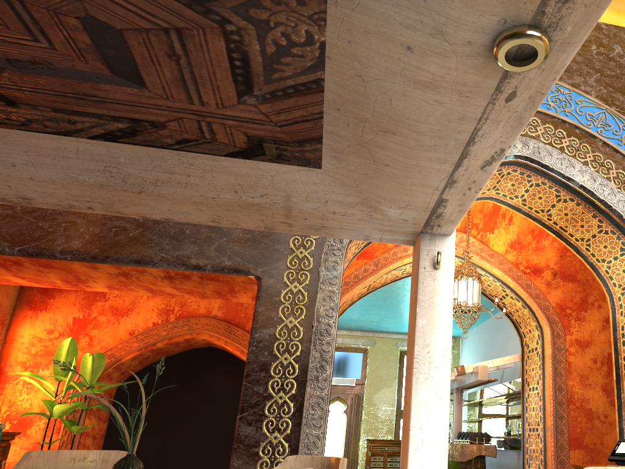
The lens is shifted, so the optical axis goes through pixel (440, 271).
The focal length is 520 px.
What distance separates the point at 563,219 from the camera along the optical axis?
668 cm

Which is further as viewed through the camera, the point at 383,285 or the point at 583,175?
the point at 383,285

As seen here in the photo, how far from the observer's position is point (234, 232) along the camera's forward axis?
16.5 ft

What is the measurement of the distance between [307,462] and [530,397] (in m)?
6.54

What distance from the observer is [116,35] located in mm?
1766

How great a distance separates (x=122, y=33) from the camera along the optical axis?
5.77 feet

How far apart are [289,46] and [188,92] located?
0.54m

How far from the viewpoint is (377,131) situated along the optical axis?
2.18 m

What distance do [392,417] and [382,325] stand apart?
2811mm

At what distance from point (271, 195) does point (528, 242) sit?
22.6 ft

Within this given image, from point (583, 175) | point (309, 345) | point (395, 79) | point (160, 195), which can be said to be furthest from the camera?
point (583, 175)

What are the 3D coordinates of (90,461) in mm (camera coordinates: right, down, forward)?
(-2116, 1166, 3198)

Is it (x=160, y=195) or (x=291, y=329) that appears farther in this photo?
(x=291, y=329)

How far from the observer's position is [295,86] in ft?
6.56

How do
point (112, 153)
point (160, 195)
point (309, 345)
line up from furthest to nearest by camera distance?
point (309, 345)
point (160, 195)
point (112, 153)

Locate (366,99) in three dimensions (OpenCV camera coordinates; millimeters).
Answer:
(-286, -661, 1999)

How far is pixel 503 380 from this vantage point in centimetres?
1236

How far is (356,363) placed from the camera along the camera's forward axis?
1588cm

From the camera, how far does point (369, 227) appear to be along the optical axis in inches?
120

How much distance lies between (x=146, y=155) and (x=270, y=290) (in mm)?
2544

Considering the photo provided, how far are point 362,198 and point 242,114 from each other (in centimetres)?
79

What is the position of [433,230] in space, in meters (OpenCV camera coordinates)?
(-0.03, -0.24, 3.08)
